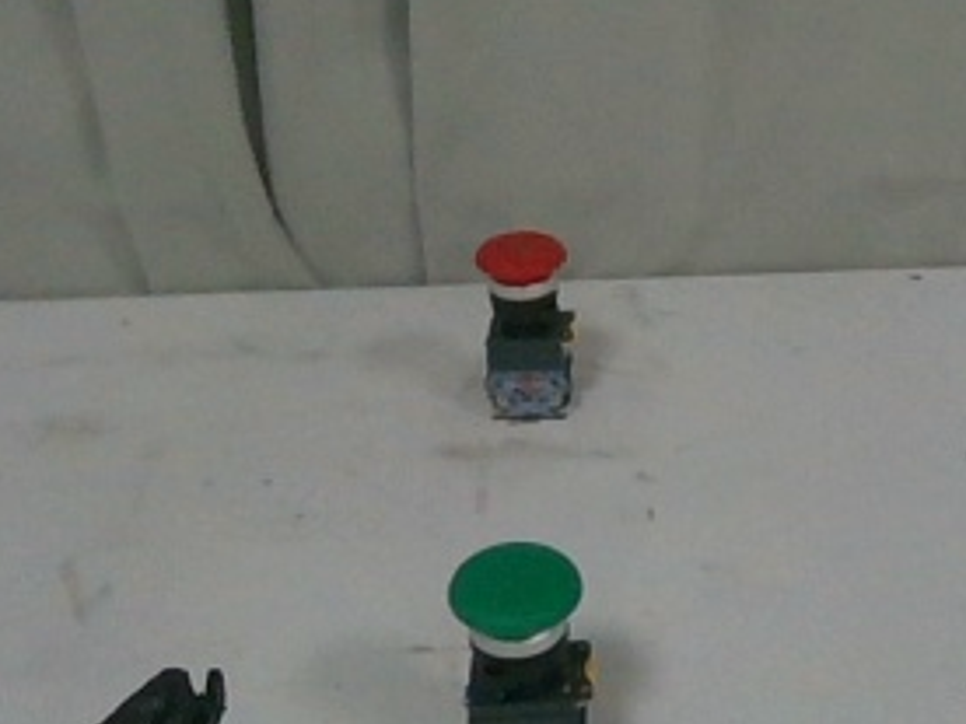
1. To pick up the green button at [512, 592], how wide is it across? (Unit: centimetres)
3.7 centimetres
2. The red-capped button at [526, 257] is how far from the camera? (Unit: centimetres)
57.6 centimetres
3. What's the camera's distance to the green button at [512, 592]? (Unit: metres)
0.395 metres
